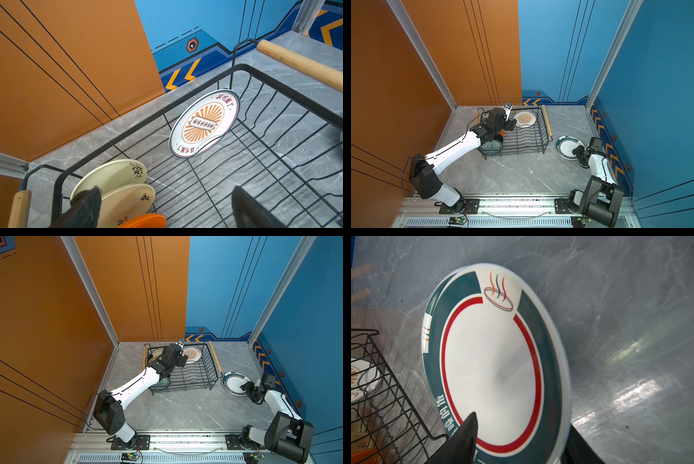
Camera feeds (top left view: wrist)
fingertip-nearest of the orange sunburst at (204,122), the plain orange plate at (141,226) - the plain orange plate
